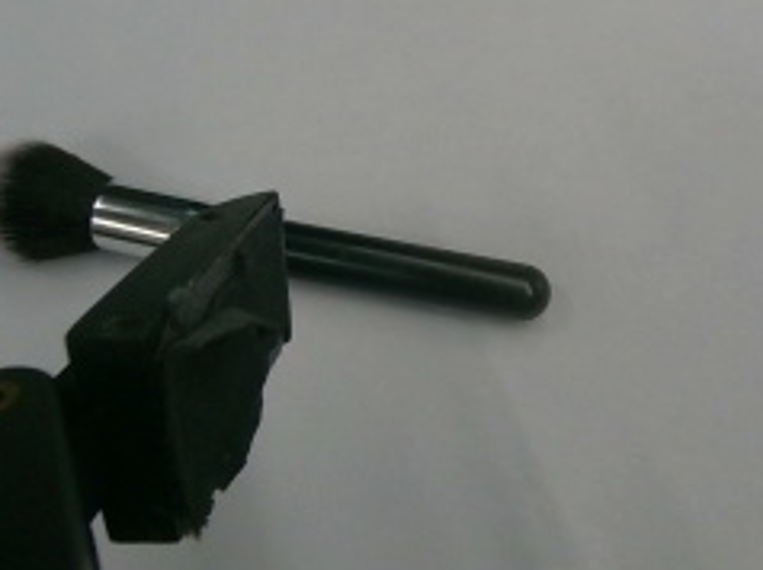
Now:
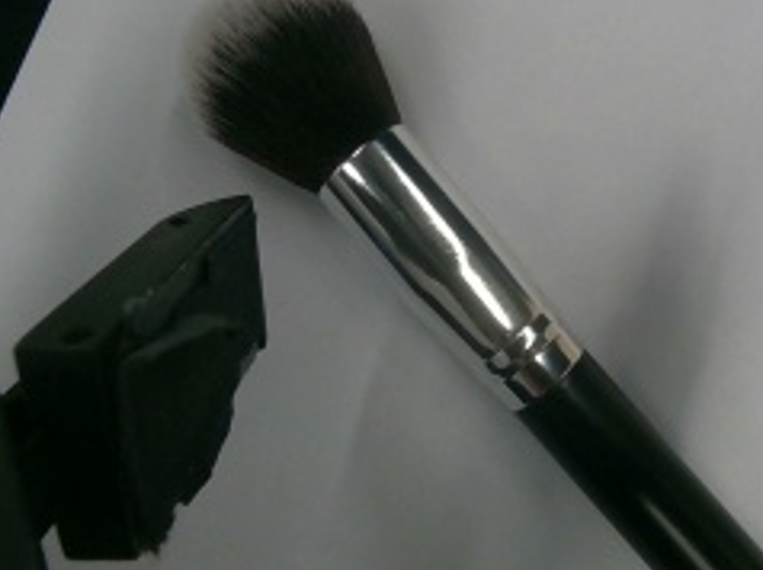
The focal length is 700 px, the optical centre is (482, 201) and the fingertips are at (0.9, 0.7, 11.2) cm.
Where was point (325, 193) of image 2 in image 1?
[100, 240]
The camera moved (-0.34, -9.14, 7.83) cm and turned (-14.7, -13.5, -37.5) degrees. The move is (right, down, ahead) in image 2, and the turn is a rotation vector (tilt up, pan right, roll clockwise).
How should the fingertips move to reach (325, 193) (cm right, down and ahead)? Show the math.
In image 1: (100, 240)
Lens distortion: small
Corrected for the turn = (100, 240) rotated by (14.7, 13.5, 37.5) degrees = (376, -110)
Shift in y = -110 - 193 = -303 px
Pixels from centre = -110 - 201 = -311 px
Depth = (focal length × move down - pixels from centre × move ahead) / shift = (700 × (-9.14) - (-311) × 7.83) / (-303) = (-6398 - (-2435.13)) / (-303) = -3962.87 / (-303) = 13.1 cm
Right of the camera = (x - centre x) × depth / focal length = (325 - 482) × 13.1 / 700 = -2.9 cm
Down from the camera = (y - centre y) × depth / focal length = (193 - 201) × 13.1 / 700 = -0.1 cm
From the fingertips = (right, down, depth) - fingertips = (-2.9, -0.1, 13.1) - (0.9, 0.7, 11.2) = (-3.8, -0.8, 1.9) cm
Would the fingertips close on that exact spot? no
